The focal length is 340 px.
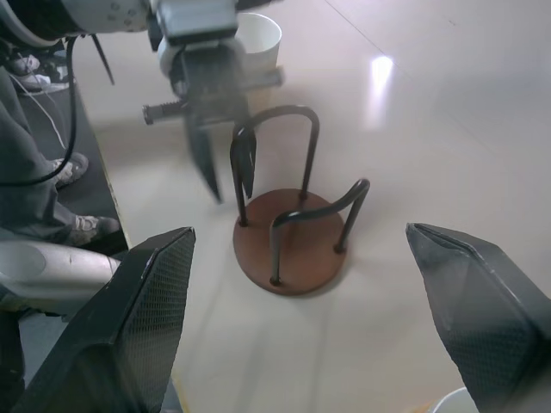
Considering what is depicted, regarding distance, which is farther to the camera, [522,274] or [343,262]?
[343,262]

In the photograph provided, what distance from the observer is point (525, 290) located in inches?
2.50

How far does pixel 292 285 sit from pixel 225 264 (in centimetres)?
6.2

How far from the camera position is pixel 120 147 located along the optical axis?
0.369 metres

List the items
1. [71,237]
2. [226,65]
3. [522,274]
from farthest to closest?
1. [71,237]
2. [226,65]
3. [522,274]

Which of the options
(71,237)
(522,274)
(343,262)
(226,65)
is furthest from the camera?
(71,237)

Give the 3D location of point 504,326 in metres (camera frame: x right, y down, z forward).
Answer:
(0.044, 0.023, 0.063)

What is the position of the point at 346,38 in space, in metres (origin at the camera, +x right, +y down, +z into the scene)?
(0.110, -0.247, 0.494)

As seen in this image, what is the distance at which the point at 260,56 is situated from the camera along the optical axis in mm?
338

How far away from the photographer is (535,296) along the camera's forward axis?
62 mm

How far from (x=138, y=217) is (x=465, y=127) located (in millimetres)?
390

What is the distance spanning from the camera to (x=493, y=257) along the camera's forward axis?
0.071m

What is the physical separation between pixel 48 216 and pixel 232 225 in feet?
2.867

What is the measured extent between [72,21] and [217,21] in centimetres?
14.4

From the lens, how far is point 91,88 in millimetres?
409

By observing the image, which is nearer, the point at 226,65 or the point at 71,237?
the point at 226,65

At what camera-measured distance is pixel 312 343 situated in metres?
0.273

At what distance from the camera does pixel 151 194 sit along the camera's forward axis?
339 mm

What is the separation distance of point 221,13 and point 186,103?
0.207 ft

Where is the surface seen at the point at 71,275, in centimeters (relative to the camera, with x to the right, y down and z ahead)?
(-26.2, 9.1, 44.3)

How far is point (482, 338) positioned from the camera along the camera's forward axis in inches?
2.70

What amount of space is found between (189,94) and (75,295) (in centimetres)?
35.7

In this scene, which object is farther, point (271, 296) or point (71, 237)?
point (71, 237)
